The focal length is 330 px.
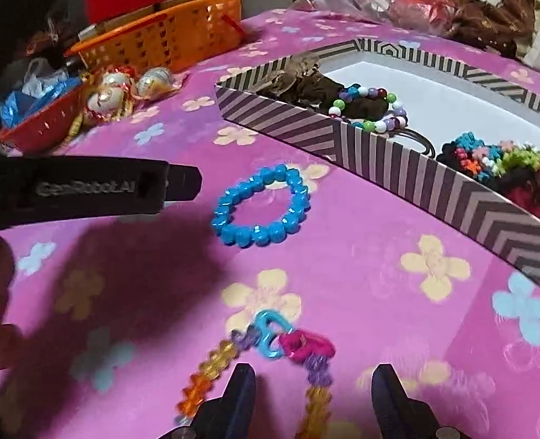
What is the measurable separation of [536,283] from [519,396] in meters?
0.069

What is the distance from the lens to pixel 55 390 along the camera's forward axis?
0.430 feet

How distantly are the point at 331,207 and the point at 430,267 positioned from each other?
0.068 meters

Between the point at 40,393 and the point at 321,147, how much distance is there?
0.237m

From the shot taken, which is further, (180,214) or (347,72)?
(347,72)

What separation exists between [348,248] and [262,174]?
8.1 cm

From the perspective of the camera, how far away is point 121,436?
111 mm

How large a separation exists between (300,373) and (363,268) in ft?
0.204

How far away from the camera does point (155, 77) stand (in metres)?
0.381

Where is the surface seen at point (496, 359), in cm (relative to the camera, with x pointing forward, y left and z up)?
(10.8, -10.0, -5.7)

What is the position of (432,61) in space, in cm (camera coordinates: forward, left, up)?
(31.9, -17.9, 19.8)

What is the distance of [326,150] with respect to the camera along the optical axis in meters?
0.221

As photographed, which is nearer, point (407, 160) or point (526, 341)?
point (526, 341)

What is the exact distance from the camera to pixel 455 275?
144 mm

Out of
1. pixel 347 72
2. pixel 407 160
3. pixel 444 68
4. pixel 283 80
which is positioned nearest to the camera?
pixel 407 160

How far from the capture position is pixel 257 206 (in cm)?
20.3

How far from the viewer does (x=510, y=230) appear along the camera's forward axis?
0.132 meters

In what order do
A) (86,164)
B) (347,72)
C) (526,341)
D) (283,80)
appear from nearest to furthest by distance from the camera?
(86,164), (526,341), (283,80), (347,72)

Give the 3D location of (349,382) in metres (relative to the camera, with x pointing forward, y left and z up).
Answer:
(0.115, -0.032, -0.065)

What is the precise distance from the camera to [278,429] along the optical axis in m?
0.106

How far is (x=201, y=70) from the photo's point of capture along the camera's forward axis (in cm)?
46.8

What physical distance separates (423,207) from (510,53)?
826 mm

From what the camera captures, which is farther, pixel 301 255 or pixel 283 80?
pixel 283 80
